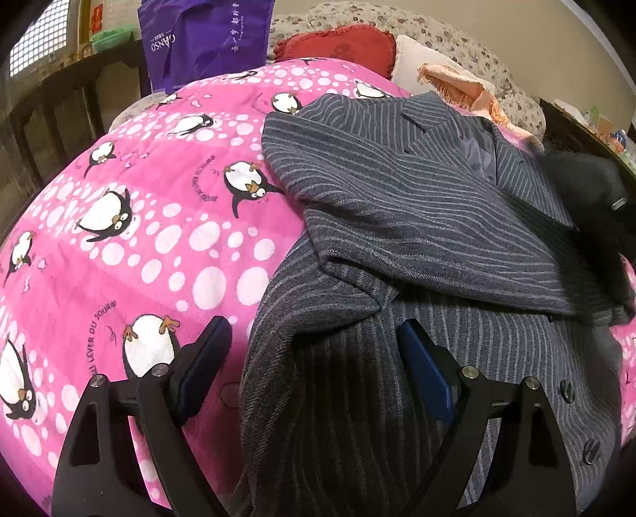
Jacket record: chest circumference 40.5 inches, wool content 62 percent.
Estimate how far from the lens the large grey pinstriped jacket near (x=397, y=222) is.
=> ~121 mm.
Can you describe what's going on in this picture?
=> Two black gripper jaws reach towards a dark grey striped jacket spread over a bright pink quilt, with cushions and a purple bag behind it.
Find the distance between the orange fringed cloth near (x=456, y=83) and the camera.
=> ~486 mm.
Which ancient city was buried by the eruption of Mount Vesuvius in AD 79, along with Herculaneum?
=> Pompeii
In this image, which is closer: the spot at (x=120, y=210) or the spot at (x=302, y=345)?
=> The spot at (x=302, y=345).
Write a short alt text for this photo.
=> A grey pinstriped jacket lies on a pink penguin-print quilt in front of a black gripper.
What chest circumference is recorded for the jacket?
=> 40.5 inches
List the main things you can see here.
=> Pinstriped jacket, pink penguin-print quilt, purple bag, red cushion, orange fringed cloth, black gripper
Say the depth of the pink penguin-print quilt near (x=131, y=222).
=> ~131 mm.
